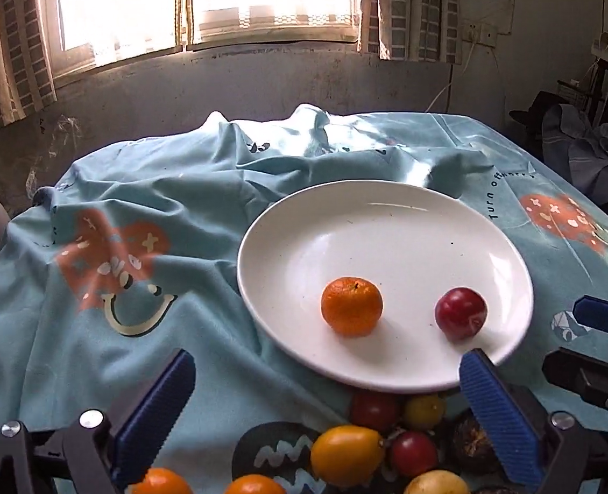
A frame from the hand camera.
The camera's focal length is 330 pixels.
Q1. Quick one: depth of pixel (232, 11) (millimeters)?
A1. 802 millimeters

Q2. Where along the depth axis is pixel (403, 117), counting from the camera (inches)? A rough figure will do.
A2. 24 inches

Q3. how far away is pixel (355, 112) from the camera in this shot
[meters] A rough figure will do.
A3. 1.08 meters

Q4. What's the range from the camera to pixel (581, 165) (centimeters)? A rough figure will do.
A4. 74 centimeters

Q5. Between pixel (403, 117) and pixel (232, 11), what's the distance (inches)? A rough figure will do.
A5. 26 inches

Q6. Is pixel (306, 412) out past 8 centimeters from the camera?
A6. yep

